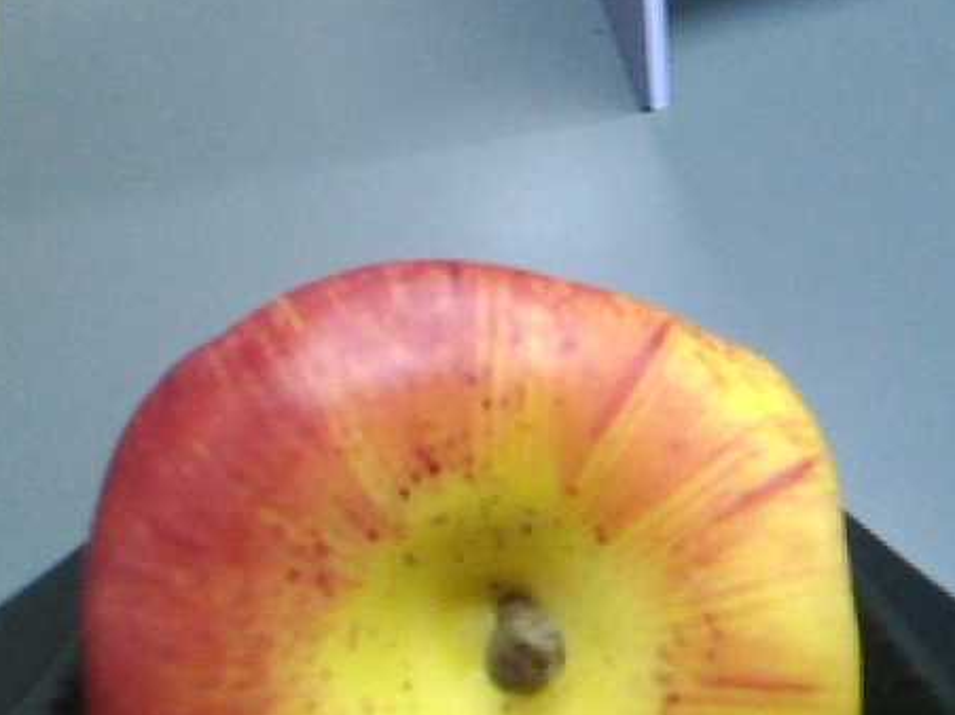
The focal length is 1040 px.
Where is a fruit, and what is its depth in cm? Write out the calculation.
Position in the image: (466, 546)
Edges: (89, 546), (843, 546)
Span in the image = 843 - 89 = 754 px
Physical span ≈ 6.3 cm
Distance from the camera = focal length × physical span / span in the image = 1040 × 6.3 / 754 = 8.7 cm
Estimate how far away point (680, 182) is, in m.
1.346
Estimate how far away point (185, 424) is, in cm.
8.8
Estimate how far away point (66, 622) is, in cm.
8.8
